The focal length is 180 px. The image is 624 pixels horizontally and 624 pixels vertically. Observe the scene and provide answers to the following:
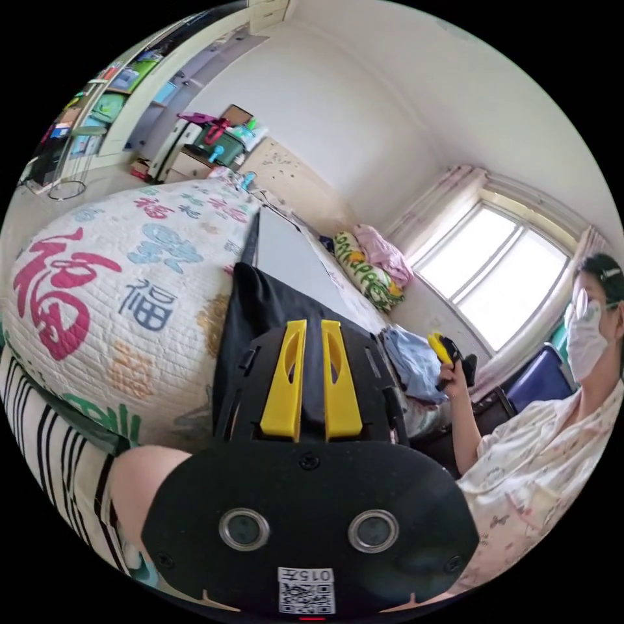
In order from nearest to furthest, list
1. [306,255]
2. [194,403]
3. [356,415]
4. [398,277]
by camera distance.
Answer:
[356,415], [194,403], [306,255], [398,277]

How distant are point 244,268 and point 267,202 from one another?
2.182m

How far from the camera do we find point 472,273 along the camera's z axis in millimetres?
2054

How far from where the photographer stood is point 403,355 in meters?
1.041

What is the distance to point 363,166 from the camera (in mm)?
2491

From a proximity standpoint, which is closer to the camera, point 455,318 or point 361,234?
point 455,318

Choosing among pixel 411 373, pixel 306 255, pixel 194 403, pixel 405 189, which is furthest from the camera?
pixel 405 189

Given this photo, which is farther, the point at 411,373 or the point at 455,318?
the point at 455,318

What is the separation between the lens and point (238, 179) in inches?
66.56

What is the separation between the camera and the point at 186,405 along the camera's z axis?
224 millimetres

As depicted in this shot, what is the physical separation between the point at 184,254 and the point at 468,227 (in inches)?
150.01

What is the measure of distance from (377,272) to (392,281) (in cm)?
35.2

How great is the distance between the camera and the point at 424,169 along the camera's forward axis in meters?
2.551

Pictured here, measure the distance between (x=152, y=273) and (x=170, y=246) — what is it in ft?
0.510

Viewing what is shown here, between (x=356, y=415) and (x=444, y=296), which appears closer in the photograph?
(x=356, y=415)

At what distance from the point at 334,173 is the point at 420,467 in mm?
3524

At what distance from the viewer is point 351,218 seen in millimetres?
3114

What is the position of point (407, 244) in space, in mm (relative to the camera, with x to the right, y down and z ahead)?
(1516, -1191, 2613)

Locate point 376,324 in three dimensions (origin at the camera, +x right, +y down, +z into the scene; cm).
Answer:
(56.8, 5.4, 160.2)

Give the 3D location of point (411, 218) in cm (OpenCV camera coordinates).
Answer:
(173.9, -178.7, 271.8)

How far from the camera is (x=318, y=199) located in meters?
2.735

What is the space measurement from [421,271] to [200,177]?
11.779 ft

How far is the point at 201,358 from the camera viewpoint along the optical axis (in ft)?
0.950
